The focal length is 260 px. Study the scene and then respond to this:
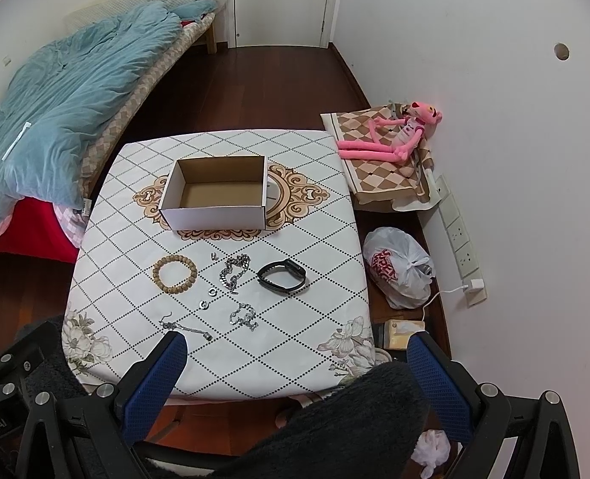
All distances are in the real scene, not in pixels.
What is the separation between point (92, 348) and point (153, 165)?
0.420 metres

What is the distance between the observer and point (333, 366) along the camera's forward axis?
0.361 meters

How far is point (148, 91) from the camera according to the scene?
822 millimetres

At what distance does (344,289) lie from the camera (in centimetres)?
42.7

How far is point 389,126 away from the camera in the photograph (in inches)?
38.71

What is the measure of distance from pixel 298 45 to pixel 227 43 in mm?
674

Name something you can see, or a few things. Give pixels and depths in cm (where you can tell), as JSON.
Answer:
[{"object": "table", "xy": [325, 242], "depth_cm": 46.9}, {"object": "open white cardboard box", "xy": [216, 197], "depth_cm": 49.9}, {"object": "dark fuzzy chair", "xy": [299, 446]}, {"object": "white plastic bag", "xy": [399, 267], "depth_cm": 75.2}, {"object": "wooden bead bracelet", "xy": [174, 274]}, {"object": "small silver chain", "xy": [244, 316]}]

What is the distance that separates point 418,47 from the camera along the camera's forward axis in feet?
2.511

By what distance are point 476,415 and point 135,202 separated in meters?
0.604

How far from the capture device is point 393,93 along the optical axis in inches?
41.90

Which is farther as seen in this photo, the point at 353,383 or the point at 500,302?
the point at 500,302

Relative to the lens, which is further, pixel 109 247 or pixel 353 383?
pixel 109 247

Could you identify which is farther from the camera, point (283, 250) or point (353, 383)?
point (283, 250)

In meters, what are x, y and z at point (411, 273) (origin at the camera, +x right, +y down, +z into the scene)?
(0.364, 0.102, 0.759)

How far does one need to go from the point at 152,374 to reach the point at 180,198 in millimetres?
464

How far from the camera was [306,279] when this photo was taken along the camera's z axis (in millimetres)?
430

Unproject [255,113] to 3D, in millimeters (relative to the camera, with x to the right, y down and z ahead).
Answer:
(-227, -731, 1381)

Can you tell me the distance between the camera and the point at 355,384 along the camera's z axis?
333 mm
